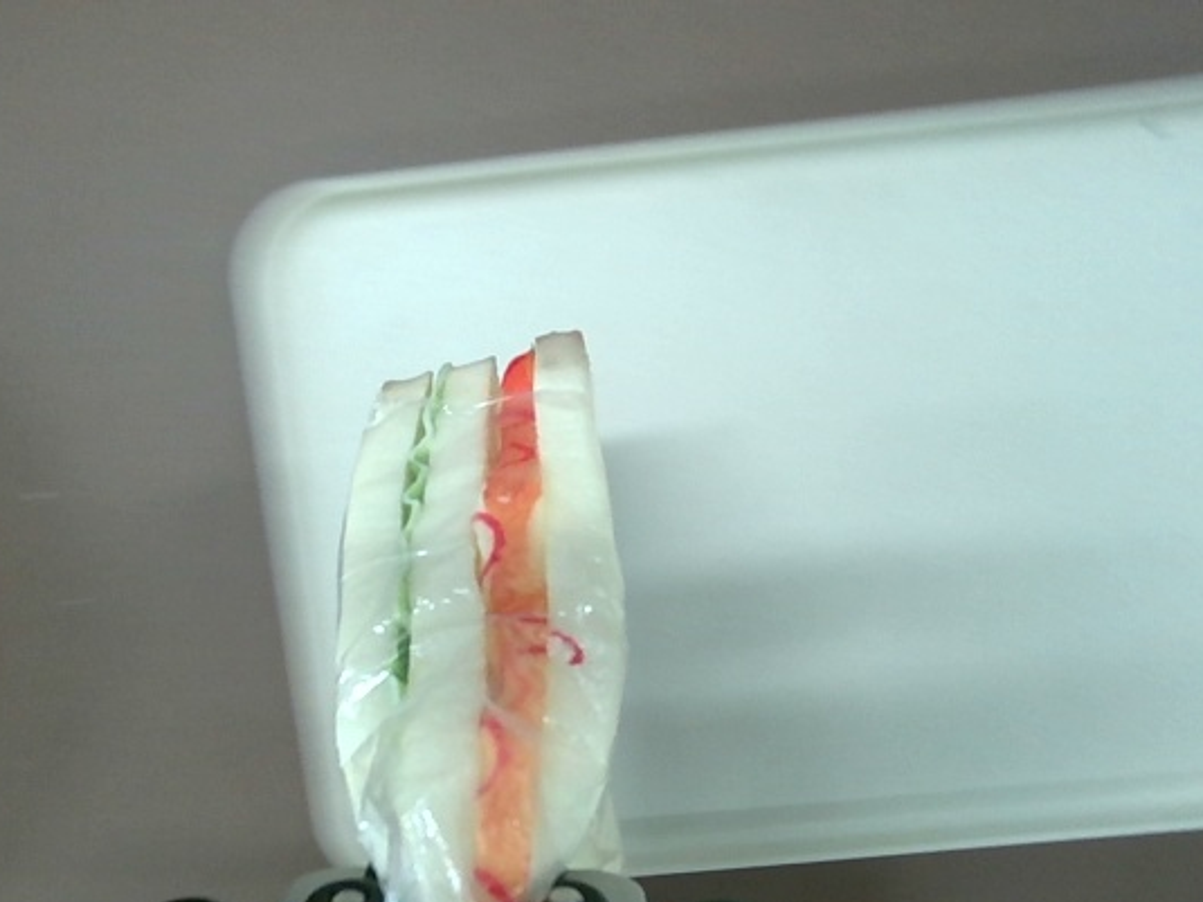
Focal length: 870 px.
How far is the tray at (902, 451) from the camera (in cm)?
32.6
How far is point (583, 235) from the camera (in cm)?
31.2
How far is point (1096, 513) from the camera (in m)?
0.321
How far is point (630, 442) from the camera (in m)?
0.322
